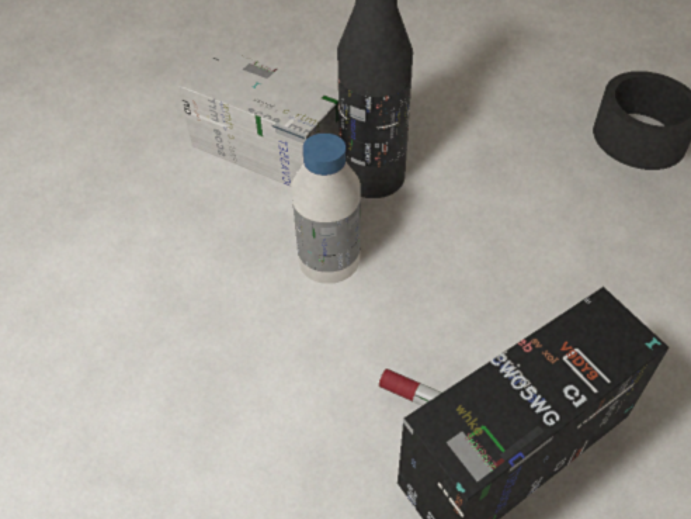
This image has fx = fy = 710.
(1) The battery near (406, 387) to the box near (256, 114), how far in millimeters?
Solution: around 262 mm
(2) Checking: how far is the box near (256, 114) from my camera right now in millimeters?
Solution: around 604 mm
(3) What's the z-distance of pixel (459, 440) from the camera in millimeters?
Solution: around 394 mm
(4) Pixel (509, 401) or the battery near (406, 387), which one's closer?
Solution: pixel (509, 401)
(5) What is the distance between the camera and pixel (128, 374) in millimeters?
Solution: around 535 mm
